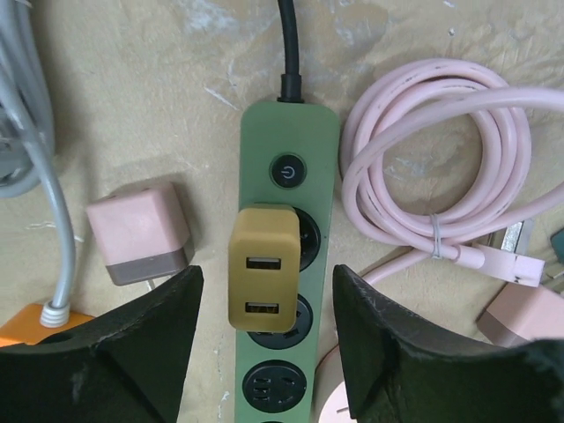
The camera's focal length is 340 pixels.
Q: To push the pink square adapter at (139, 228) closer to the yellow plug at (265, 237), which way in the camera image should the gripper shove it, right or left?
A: Right.
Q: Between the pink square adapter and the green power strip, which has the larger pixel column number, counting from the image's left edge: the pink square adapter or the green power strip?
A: The green power strip.
